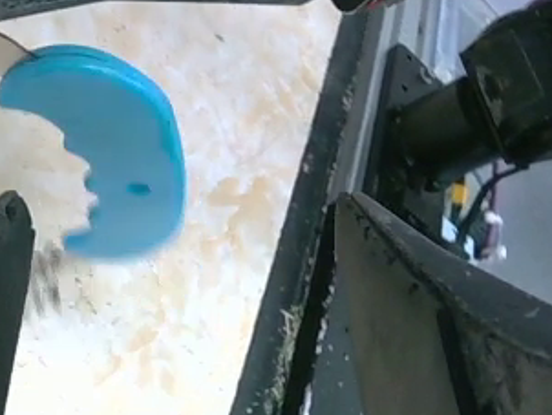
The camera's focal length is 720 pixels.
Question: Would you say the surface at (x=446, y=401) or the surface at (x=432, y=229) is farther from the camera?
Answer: The surface at (x=432, y=229)

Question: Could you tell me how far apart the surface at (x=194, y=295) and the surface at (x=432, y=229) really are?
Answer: 8.4 inches

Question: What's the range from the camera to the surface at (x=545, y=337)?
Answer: 3.2 inches

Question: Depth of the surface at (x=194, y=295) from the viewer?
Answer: 13.9 inches

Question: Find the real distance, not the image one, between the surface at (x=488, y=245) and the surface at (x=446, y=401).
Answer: 19.3 inches

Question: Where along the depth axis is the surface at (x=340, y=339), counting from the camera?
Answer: 16.3 inches

